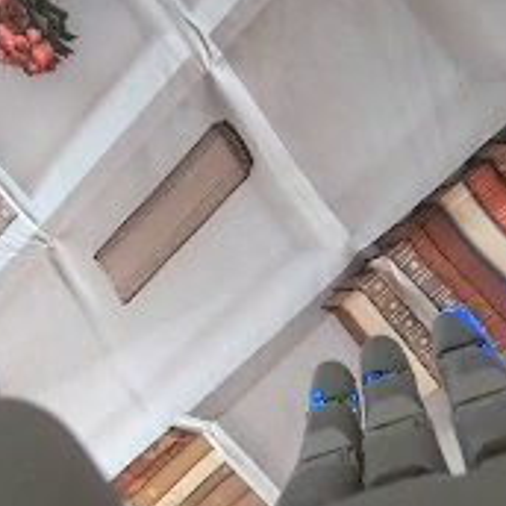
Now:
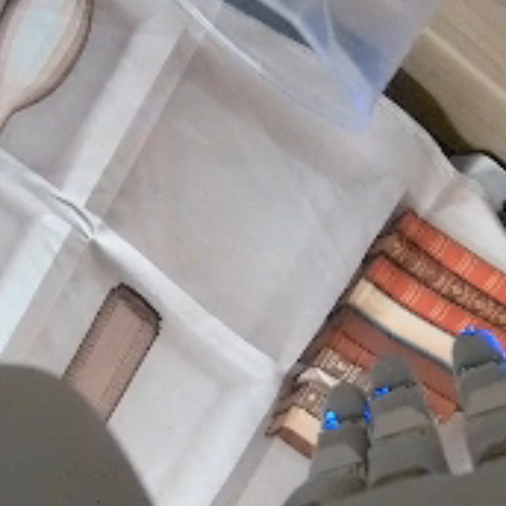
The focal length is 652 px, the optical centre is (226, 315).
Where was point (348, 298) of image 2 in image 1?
[441, 197]
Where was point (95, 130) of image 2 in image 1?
out of view
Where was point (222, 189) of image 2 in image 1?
[345, 51]
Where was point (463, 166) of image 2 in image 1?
out of view
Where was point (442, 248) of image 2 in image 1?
out of view
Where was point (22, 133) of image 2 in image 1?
out of view
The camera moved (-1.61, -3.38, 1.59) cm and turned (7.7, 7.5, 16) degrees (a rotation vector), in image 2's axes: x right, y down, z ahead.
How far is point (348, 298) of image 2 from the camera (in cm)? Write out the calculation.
In image 1: (441, 197)
Lens distortion: small, but non-square pixels can throw off triangulation
Estimated depth ≈ 49.1 cm
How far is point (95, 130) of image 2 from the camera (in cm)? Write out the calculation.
In image 1: out of view, so can't triangulate
Estimated depth ≈ 49.0 cm
